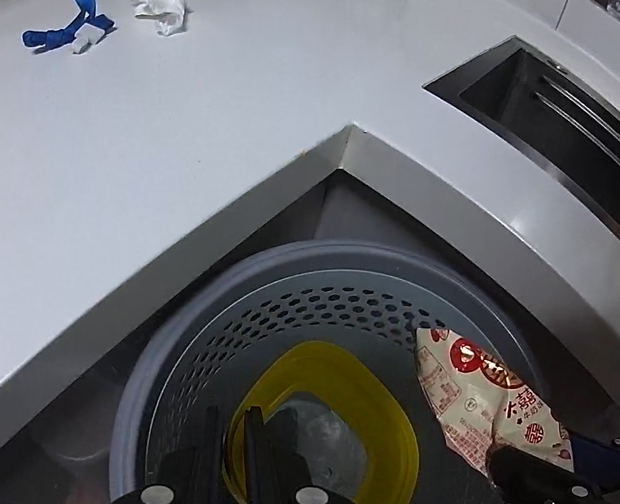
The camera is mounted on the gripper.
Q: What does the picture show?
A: A robot gripper holds a red and cream printed wrapper over a grey basket with a yellow object inside, beside a white counter with a sink.
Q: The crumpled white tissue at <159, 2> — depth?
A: About 10.8 inches from the camera.
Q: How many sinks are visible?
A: There is one sink visible.
